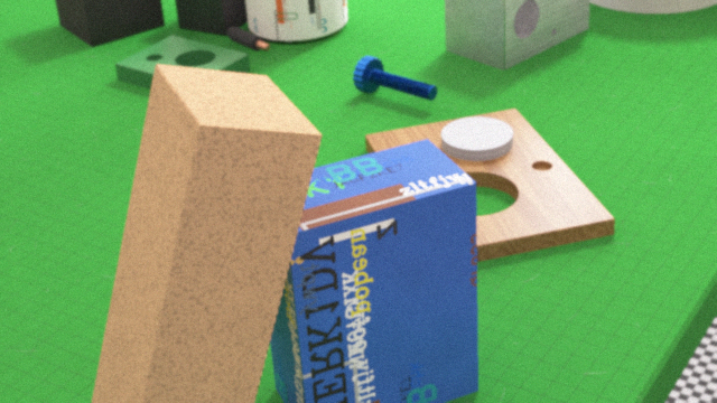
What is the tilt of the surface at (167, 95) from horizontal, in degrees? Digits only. 71
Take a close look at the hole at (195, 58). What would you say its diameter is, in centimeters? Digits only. 2.9
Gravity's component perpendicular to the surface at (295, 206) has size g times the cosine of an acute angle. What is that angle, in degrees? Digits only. 90
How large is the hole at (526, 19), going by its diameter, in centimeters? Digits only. 2.7
